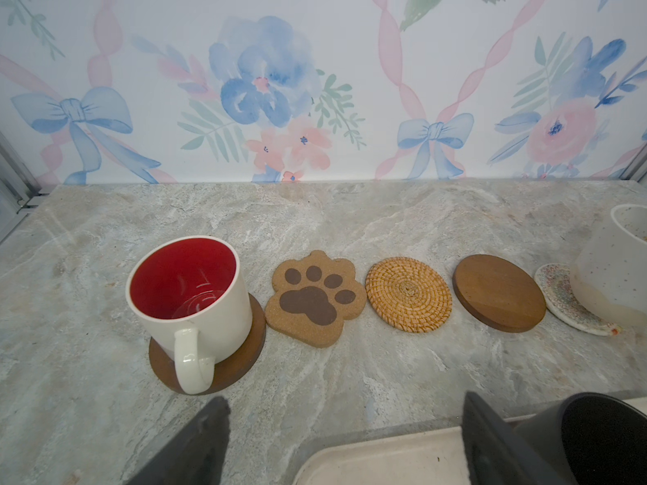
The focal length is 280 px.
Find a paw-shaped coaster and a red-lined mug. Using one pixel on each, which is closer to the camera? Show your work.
Paw-shaped coaster: pixel (320, 295), depth ~ 32.4 cm
Red-lined mug: pixel (187, 294), depth ~ 27.0 cm
Comparison: 27.0 < 32.4
Answer: red-lined mug
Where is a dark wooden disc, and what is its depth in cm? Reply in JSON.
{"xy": [498, 292], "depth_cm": 34.3}
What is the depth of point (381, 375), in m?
0.275
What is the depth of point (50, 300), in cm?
30.1
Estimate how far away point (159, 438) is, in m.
0.226
